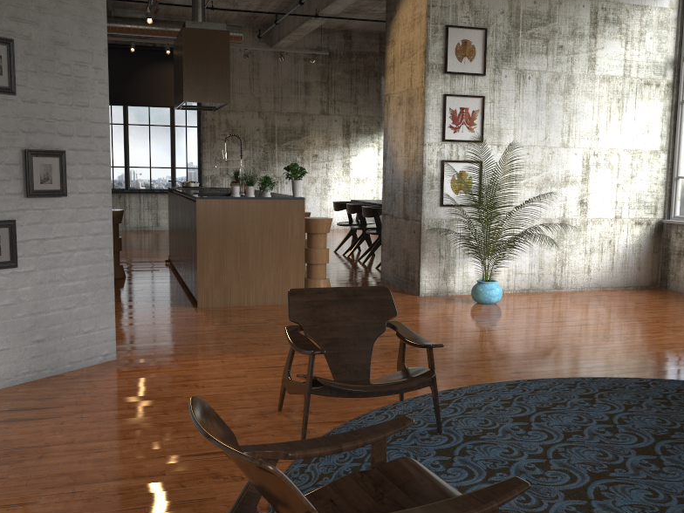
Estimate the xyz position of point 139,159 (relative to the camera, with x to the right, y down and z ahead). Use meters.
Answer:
(-5.03, -2.41, 19.50)

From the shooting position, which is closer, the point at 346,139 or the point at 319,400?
the point at 319,400

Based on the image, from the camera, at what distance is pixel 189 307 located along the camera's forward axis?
8.88 metres

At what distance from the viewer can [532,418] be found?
16.3ft

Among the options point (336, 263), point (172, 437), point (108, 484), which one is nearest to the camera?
point (108, 484)

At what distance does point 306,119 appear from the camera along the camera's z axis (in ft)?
67.4

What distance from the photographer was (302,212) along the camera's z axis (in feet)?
29.8

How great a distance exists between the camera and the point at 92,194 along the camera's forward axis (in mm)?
6133

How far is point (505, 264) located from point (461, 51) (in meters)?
2.79

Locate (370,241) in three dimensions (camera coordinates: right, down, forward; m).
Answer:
(0.53, -0.28, 14.49)

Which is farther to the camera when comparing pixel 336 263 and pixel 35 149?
pixel 336 263

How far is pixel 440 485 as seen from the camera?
297cm

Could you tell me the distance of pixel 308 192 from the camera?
20.8 m

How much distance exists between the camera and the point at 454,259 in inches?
391

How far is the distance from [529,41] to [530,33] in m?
0.10

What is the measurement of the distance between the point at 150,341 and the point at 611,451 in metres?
4.31

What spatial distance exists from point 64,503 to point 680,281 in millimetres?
9101

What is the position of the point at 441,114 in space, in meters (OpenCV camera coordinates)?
(1.25, -1.77, 9.67)

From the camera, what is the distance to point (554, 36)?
32.8 ft

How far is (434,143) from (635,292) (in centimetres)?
349

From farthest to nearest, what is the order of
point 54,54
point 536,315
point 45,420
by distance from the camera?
point 536,315 > point 54,54 > point 45,420

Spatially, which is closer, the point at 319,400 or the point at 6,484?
the point at 6,484

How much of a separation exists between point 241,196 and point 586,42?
16.4ft
